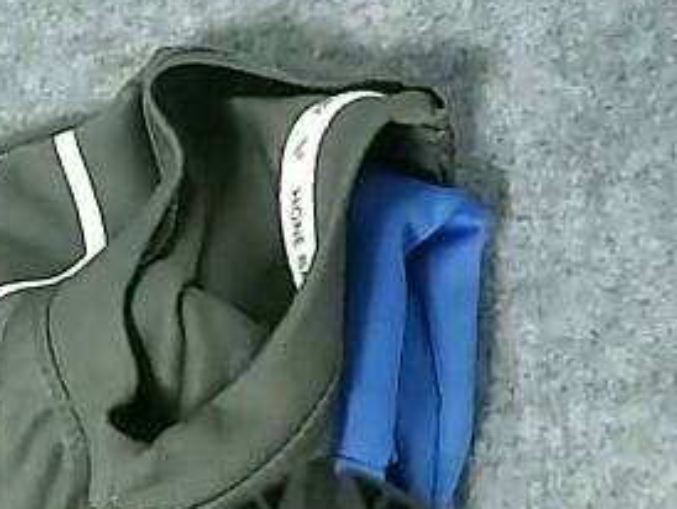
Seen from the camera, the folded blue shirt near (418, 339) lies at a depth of 257 mm.
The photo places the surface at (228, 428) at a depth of 215 mm.
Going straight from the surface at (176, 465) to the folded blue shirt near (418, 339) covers 70 mm.
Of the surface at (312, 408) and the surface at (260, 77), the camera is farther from the surface at (260, 77).
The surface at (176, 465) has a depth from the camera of 211 mm.
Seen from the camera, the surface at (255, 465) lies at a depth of 216 mm.
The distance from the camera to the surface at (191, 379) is 225 mm.
